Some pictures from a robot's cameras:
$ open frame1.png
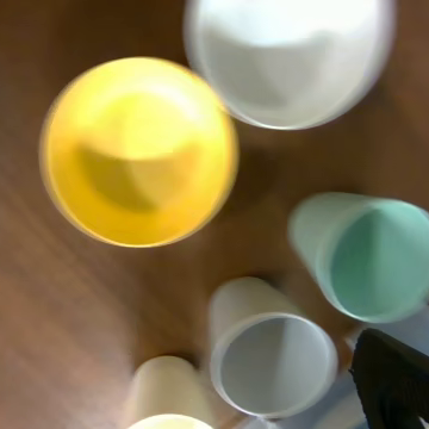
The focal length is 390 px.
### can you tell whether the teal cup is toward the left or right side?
right

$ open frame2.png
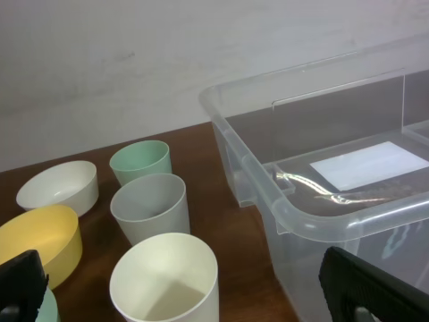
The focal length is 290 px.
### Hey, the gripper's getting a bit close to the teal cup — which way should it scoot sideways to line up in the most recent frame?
left

